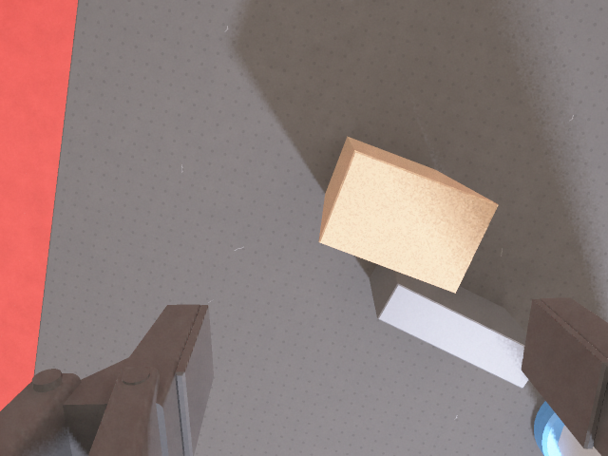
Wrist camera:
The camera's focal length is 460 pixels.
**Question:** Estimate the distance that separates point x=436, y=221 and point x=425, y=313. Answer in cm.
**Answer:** 10.3

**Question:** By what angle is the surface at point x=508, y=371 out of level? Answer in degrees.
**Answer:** 0

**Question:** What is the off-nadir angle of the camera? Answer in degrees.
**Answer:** 14

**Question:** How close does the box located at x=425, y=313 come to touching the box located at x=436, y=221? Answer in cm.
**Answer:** 2.6

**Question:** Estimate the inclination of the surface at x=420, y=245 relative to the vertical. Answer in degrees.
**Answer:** 90

